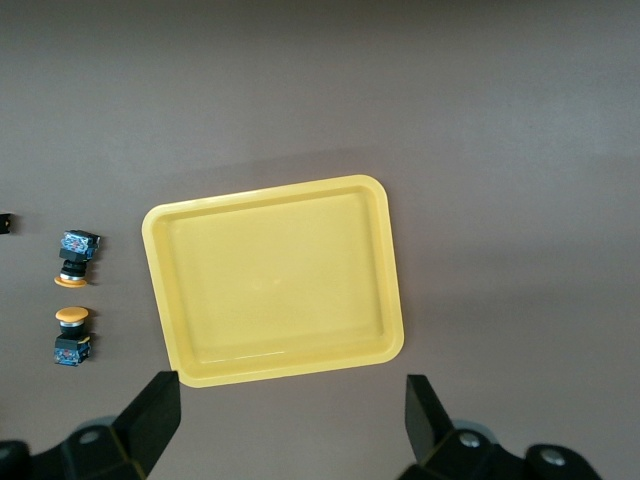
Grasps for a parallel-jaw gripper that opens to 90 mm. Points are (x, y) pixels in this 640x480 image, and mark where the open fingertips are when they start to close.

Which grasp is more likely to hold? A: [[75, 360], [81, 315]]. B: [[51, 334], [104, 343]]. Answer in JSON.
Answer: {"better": "B", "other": "finger_hits_object"}

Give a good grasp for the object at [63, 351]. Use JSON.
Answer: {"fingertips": [[58, 332], [97, 336]]}

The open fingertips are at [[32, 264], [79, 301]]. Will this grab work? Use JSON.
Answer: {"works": false, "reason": "misses"}

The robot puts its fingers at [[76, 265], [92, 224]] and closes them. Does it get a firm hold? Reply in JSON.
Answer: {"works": false, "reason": "finger_hits_object"}

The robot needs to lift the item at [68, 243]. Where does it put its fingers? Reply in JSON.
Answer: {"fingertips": [[56, 244], [110, 257]]}

